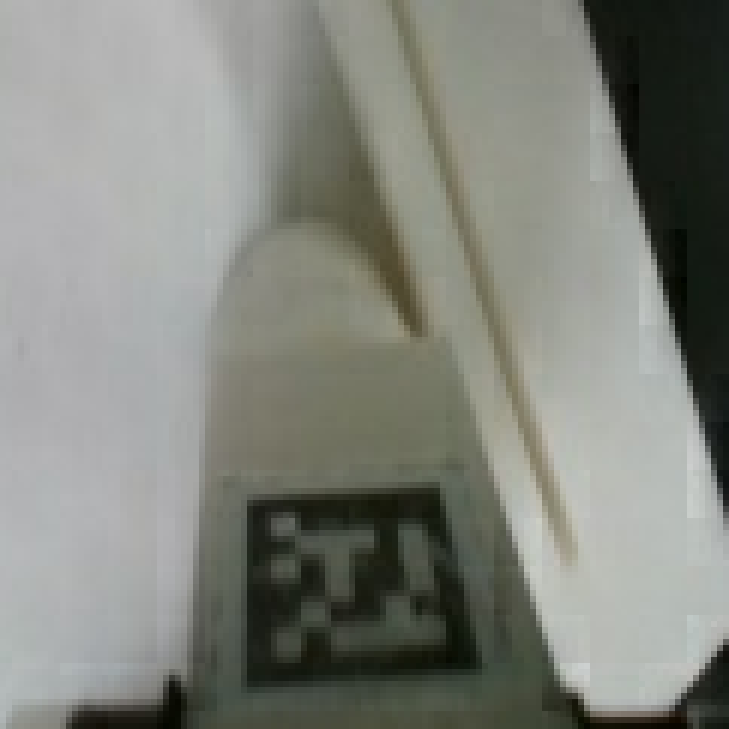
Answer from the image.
[request] What depth would a depth sensor at the camera report for point [478, 244]? No need to be exact.
[reply] 13 centimetres
[request] I want to know how far point [57, 201] is from the camera. No need to be exact.
[reply] 14 centimetres
[request] Where along the depth axis is point [81, 382], counting from the camera? No need to be exact.
[reply] 15 centimetres
[request] Distance from point [478, 244] to point [81, 382]? No need to be exact.
[reply] 6 centimetres
[request] Depth to point [93, 328], please. No need to be exact.
[reply] 15 centimetres
[request] From where this photo was taken, how far away is point [63, 57]? No need to be exact.
[reply] 14 centimetres
[request] what is distance of point [436, 292] to the camera
No need to be exact.
[reply] 13 centimetres
